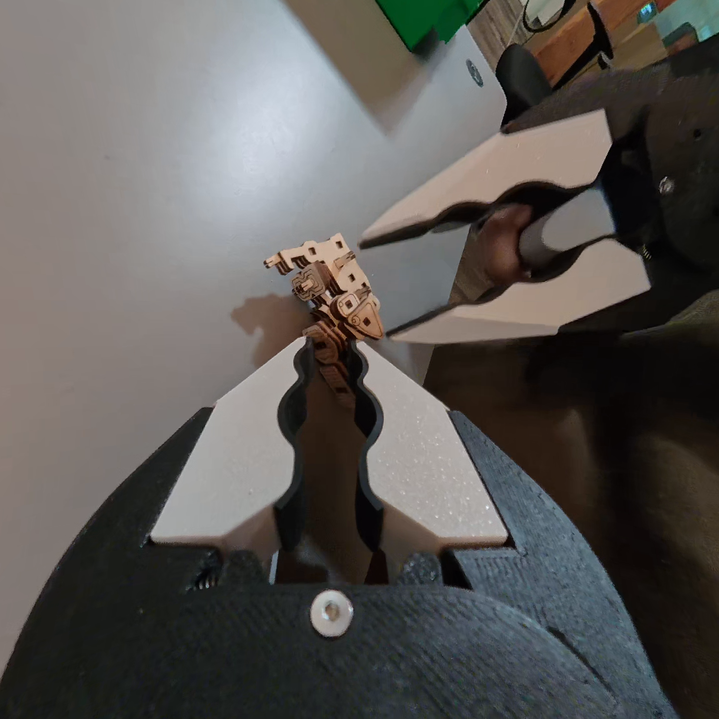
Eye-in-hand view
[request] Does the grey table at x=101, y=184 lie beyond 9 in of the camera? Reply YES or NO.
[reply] NO.
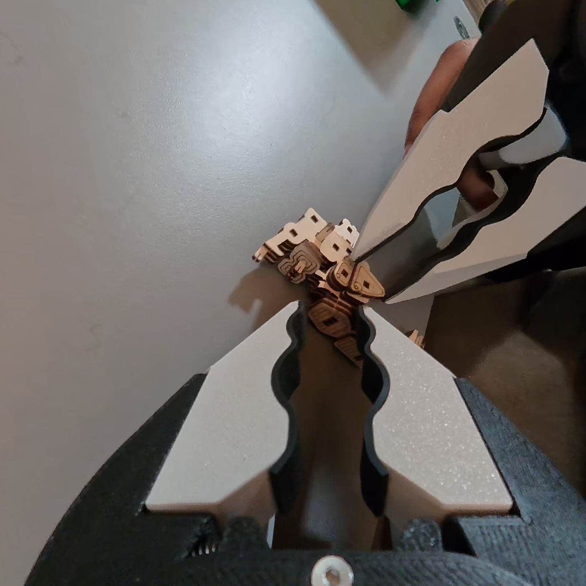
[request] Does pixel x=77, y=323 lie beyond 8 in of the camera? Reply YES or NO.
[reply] NO.
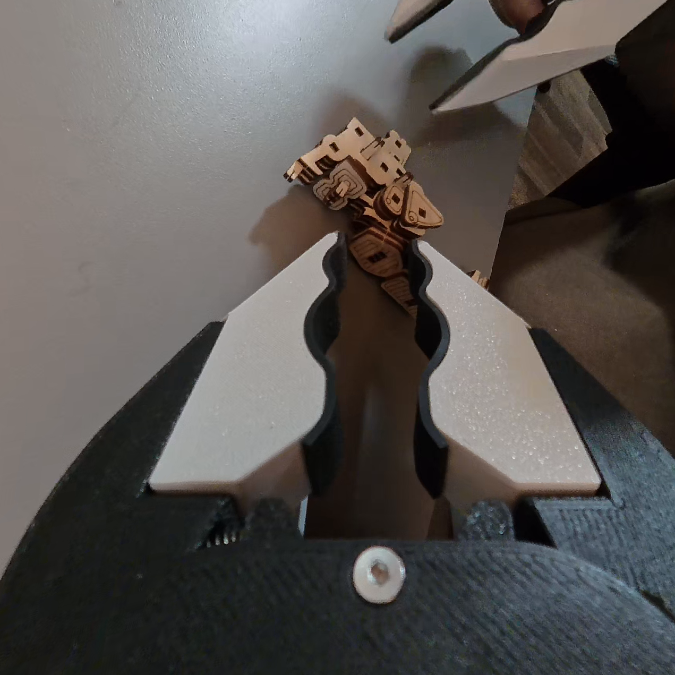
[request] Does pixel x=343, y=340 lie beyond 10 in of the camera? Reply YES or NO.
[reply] NO.
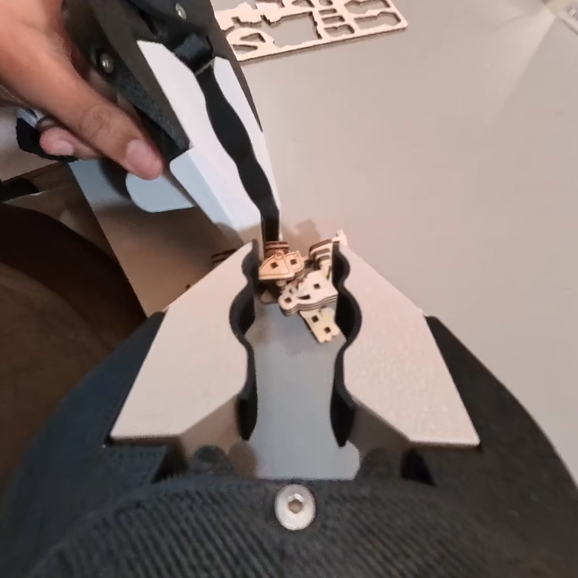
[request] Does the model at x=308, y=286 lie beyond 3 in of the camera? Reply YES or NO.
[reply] YES.
